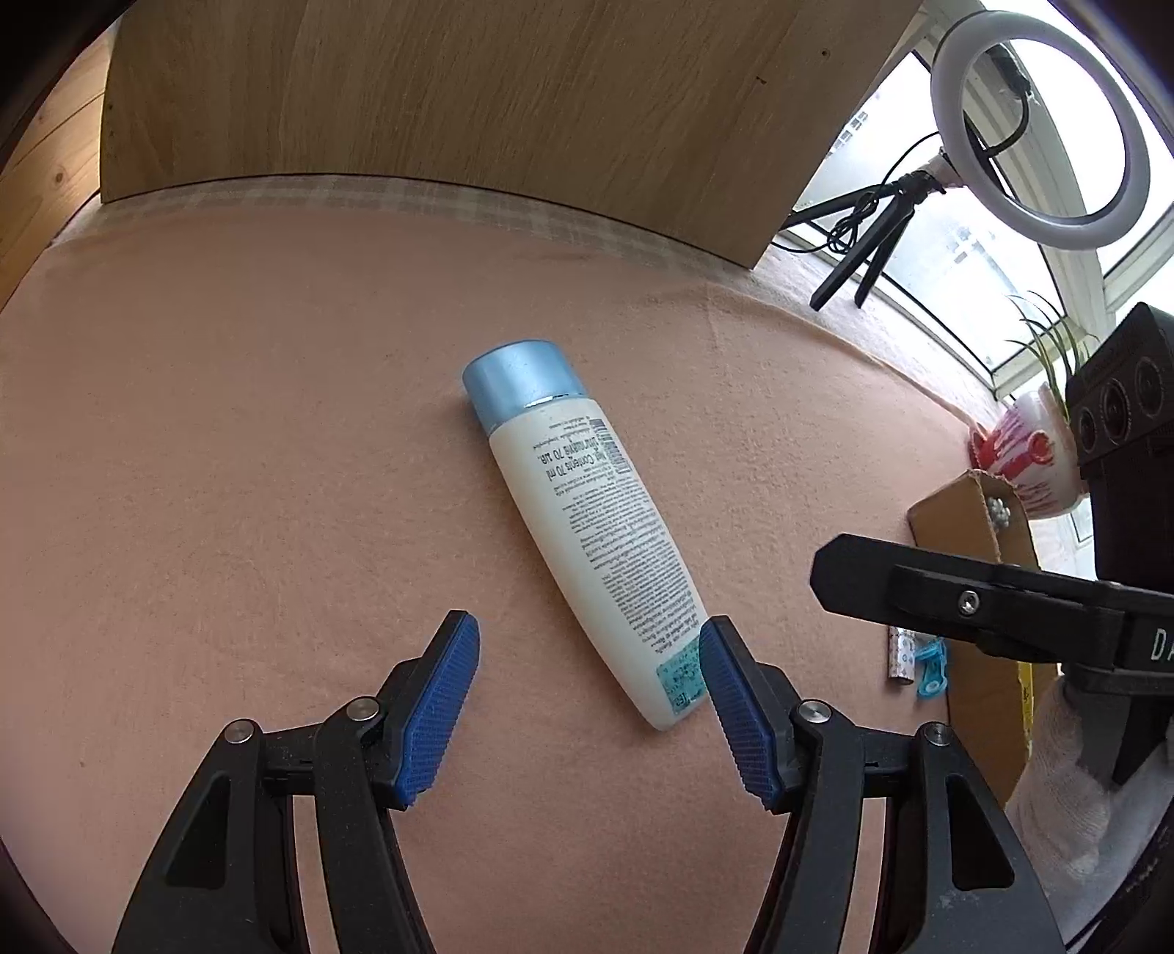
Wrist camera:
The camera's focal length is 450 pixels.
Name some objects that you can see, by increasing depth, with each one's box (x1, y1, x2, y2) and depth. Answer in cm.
- white bottle: [463, 341, 707, 730], 13.7 cm
- blue plastic clip: [914, 637, 948, 699], 21.6 cm
- black tripod: [782, 169, 945, 310], 27.3 cm

